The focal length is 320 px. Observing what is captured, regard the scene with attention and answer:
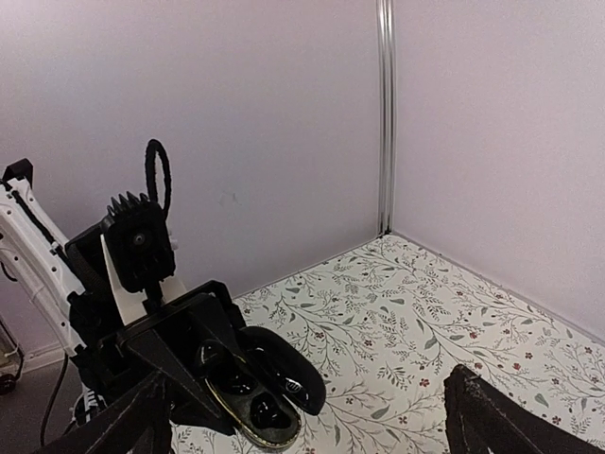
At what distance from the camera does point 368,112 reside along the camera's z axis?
2.579 feet

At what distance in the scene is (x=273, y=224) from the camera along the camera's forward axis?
0.75m

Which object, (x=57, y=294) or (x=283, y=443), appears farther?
(x=57, y=294)

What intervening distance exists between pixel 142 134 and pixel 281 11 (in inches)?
14.72

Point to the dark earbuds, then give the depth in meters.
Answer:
(261, 412), 0.122 meters

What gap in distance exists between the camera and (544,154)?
487 millimetres

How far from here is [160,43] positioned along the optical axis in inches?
18.64

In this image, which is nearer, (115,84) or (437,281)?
(115,84)

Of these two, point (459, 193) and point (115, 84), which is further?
point (459, 193)

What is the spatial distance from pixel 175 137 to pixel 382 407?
0.58 m

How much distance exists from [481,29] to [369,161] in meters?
0.45

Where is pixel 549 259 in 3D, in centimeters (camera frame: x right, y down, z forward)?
(50.6, 7.2, 52.7)

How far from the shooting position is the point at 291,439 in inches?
4.51

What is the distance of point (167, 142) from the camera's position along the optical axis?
55.1cm

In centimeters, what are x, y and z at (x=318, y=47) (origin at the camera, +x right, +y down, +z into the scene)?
(3.2, -39.4, 64.5)

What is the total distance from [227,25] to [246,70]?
0.10 metres

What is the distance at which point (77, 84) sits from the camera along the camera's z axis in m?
0.42

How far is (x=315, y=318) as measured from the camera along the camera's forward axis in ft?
2.00
